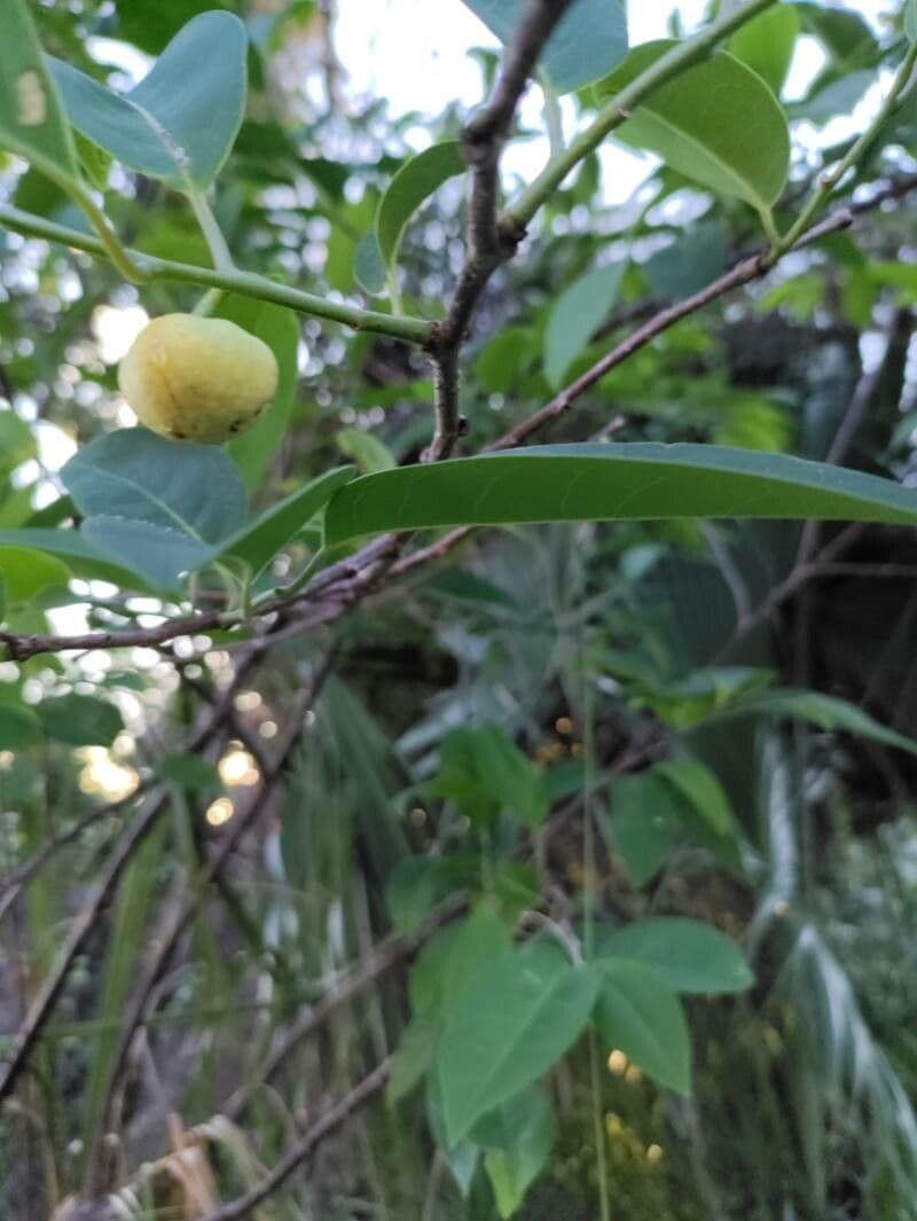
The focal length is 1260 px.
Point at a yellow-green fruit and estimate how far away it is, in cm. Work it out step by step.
Pixel: (198, 377)
Opposite edges: (118, 370), (276, 385)
Size in the image = √((276 - 118)² + (385 - 370)²) = 159 px
True size ≈ 2.8 cm
Depth = focal length · true size / size in the image = 1260 · 2.8 / 159 = 22.2 cm
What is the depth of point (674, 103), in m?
0.27
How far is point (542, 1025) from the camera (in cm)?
33.3
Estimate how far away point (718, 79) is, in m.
0.26
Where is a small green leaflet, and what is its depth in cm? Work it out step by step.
Pixel: (171, 104)
Opposite edges: (93, 141), (244, 68)
Size in the image = √((244 - 93)² + (141 - 68)²) = 168 px
True size ≈ 3.3 cm
Depth = focal length · true size / size in the image = 1260 · 3.3 / 168 = 24.8 cm
